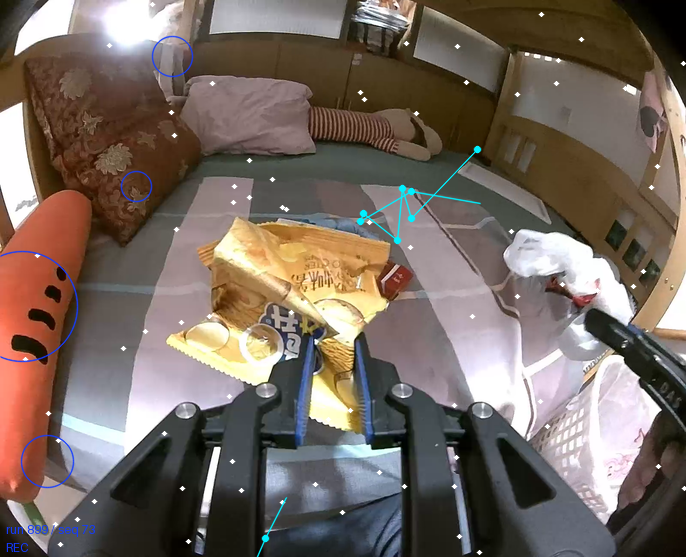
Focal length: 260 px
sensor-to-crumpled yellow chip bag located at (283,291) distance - 12cm.
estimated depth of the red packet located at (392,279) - 37cm.
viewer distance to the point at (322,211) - 53cm.
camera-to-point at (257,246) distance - 13cm.
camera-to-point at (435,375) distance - 29cm.
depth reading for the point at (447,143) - 144cm.
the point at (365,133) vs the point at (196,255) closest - The point at (196,255).
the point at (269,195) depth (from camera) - 55cm.
